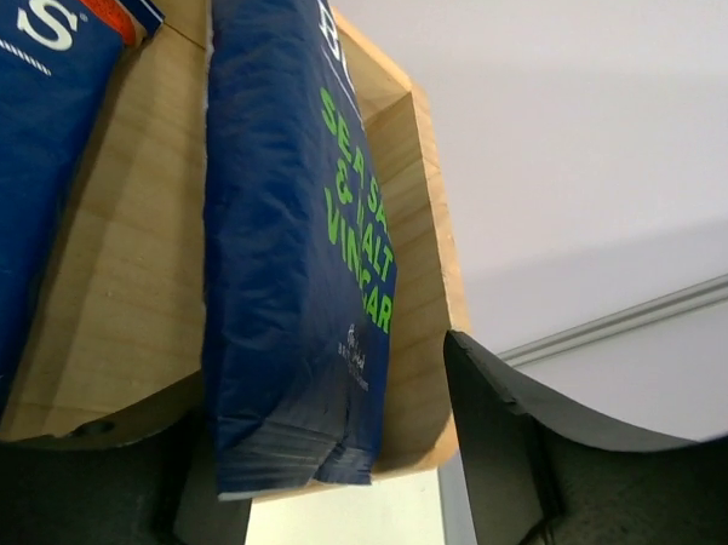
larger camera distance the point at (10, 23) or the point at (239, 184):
The point at (10, 23).
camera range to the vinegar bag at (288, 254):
7.8 cm.
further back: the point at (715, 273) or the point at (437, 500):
The point at (437, 500).
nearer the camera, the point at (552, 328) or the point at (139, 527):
The point at (139, 527).
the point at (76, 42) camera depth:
14.4 cm.
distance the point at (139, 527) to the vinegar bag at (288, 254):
4.4 cm.
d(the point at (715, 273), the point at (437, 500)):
59.2 cm.
